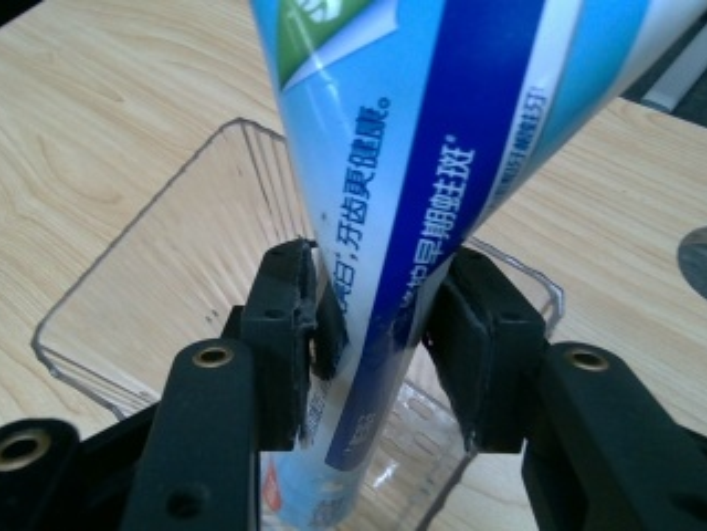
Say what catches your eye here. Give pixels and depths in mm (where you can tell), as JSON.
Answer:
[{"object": "clear plastic box", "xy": [140, 233]}, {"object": "blue-and-white toothpaste tube", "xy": [418, 142], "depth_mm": 60}]

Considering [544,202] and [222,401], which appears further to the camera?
[544,202]

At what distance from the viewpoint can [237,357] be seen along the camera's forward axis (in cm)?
7.0

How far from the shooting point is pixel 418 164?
6.1cm

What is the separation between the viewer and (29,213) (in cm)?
28.8

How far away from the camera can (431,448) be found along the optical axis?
7.97 inches

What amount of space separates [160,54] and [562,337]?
0.341 m

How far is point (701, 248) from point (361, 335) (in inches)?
9.65

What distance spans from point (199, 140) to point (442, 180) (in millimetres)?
282

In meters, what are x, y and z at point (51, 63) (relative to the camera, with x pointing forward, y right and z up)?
(0.368, -0.239, 0.161)

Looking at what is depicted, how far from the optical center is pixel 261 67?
1.128 ft

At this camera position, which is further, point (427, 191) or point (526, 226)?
point (526, 226)

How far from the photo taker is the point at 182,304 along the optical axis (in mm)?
170

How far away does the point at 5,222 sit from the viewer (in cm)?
28.6

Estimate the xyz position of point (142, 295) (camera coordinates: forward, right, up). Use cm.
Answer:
(15.0, -6.7, -1.0)

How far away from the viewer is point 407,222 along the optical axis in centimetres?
6.6

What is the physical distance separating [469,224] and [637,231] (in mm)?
225

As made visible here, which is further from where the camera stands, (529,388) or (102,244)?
(102,244)
